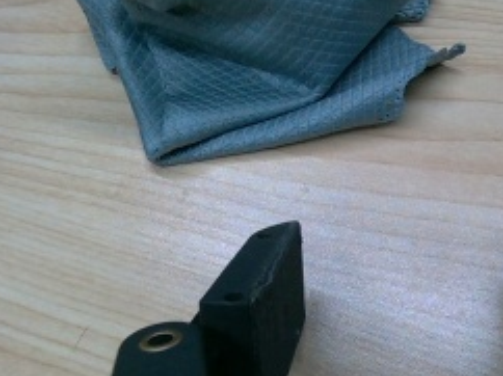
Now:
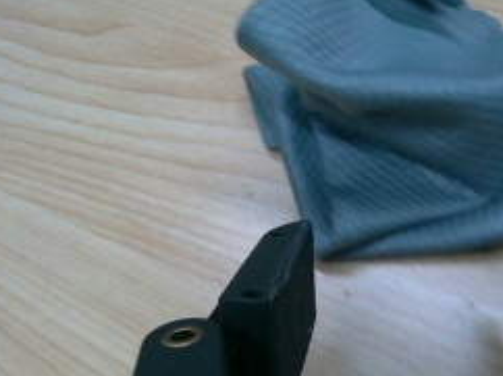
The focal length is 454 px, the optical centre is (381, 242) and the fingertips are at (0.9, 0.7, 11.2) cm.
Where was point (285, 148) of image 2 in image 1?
[120, 65]
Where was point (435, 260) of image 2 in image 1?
[270, 152]
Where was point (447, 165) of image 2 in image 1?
[280, 65]
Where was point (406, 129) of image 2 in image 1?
[231, 30]
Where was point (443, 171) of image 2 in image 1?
[277, 71]
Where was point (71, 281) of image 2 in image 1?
out of view
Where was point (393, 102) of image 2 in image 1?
out of view
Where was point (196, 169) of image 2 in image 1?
[34, 97]
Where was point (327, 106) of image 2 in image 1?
[149, 13]
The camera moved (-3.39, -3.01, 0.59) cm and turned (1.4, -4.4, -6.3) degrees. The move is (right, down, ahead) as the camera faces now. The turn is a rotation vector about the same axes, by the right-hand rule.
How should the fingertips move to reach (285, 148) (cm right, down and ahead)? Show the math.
In image 1: (120, 65)
Lens distortion: small
With the camera's turn undone = (120, 65) rotated by (-1.4, 4.4, 6.3) degrees = (186, 60)
Parallax in x = 186 - 285 = -99 px
Pixels from centre = 186 - 381 = -195 px
Depth = (focal length * move right - pixels from centre * move ahead) / parallax = (454 * (-3.39) - (-195) * 0.59) / (-99) = (-1539.06 - (-115.05)) / (-99) = -1424.01 / (-99) = 14.4 cm
Right of the camera = (x - centre x) * depth / focal length = (285 - 381) * 14.4 / 454 = -3.0 cm
Down from the camera = (y - centre y) * depth / focal length = (148 - 242) * 14.4 / 454 = -3.0 cm
From the fingertips = (right, down, depth) - fingertips = (-3.0, -3.0, 14.4) - (0.9, 0.7, 11.2) = (-3.9, -3.7, 3.2) cm
Would the fingertips close on that exact spot? no
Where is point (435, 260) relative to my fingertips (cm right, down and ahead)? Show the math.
In image 1: (270, 152)
Lens distortion: small
With the camera's turn undone = (270, 152) rotated by (-1.4, 4.4, 6.3) degrees = (316, 155)
Parallax in x = 316 - 435 = -119 px
Pixels from centre = 316 - 381 = -65 px
Depth = (focal length * move right - pixels from centre * move ahead) / parallax = (454 * (-3.39) - (-65) * 0.59) / (-119) = (-1539.06 - (-38.35)) / (-119) = -1500.71 / (-119) = 12.6 cm
Right of the camera = (x - centre x) * depth / focal length = (435 - 381) * 12.6 / 454 = 1.5 cm
Down from the camera = (y - centre y) * depth / focal length = (260 - 242) * 12.6 / 454 = 0.5 cm
From the fingertips = (right, down, depth) - fingertips = (1.5, 0.5, 12.6) - (0.9, 0.7, 11.2) = (0.6, -0.2, 1.4) cm
Would the fingertips close on that exact spot? maybe
